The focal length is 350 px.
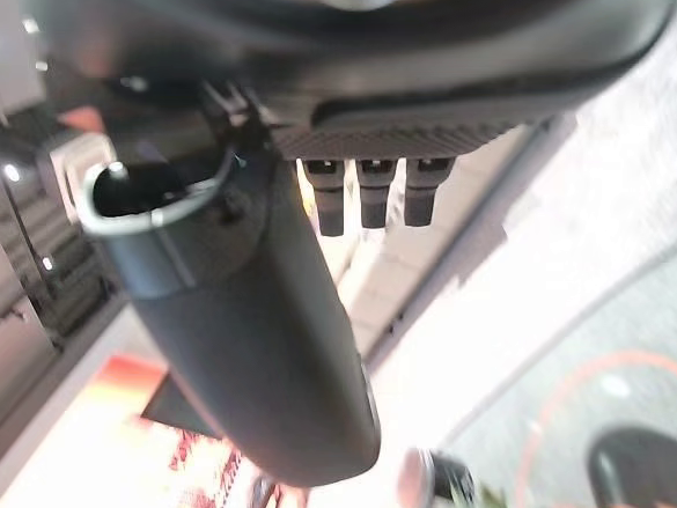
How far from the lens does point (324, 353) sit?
83 mm

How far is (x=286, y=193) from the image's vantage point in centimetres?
6.8

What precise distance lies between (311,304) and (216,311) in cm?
2.0

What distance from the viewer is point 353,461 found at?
0.095 meters

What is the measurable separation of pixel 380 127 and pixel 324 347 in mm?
50

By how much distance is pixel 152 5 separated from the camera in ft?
0.155

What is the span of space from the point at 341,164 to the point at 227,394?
0.261ft

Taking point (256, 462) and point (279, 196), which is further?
point (256, 462)

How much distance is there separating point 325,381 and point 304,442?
0.055 feet

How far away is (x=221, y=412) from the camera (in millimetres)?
81

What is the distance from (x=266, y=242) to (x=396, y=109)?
1.30 inches

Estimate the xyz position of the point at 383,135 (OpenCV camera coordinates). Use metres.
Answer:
(0.009, -0.024, 0.070)

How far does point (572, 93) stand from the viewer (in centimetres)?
5.8

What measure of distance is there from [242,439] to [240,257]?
0.163 ft

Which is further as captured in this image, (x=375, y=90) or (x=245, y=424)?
(x=245, y=424)

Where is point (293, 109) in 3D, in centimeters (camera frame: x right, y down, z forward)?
(-0.8, -2.5, 6.0)

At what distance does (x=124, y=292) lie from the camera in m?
0.066

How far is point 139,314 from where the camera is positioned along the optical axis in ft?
0.227

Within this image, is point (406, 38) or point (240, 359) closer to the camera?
point (406, 38)

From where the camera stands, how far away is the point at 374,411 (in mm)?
105

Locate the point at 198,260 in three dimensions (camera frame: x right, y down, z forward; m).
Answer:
(-0.024, 0.001, 0.061)
